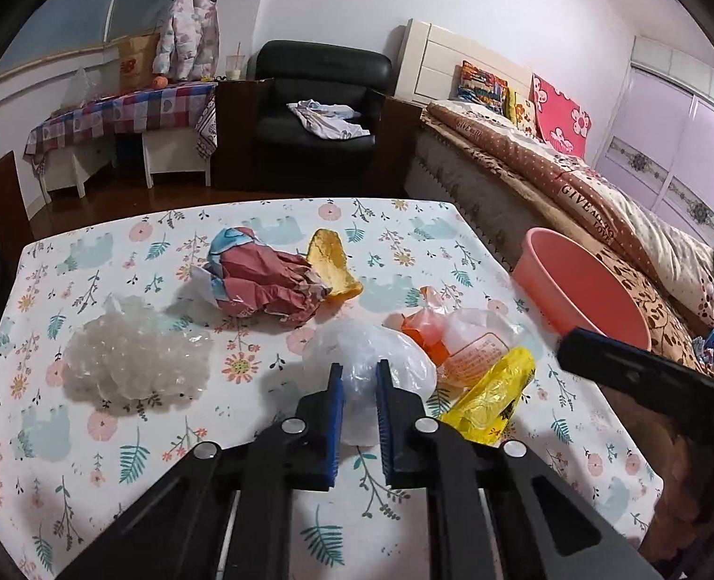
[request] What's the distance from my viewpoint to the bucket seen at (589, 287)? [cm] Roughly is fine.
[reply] About 34 cm.
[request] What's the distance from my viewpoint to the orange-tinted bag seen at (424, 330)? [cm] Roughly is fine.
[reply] About 16 cm.
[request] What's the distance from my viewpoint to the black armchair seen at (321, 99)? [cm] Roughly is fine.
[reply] About 133 cm.
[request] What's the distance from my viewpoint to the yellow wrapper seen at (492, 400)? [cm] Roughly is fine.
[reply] About 14 cm.
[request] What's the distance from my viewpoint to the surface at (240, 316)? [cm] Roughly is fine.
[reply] About 17 cm.
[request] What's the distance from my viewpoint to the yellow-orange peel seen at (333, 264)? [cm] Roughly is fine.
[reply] About 22 cm.
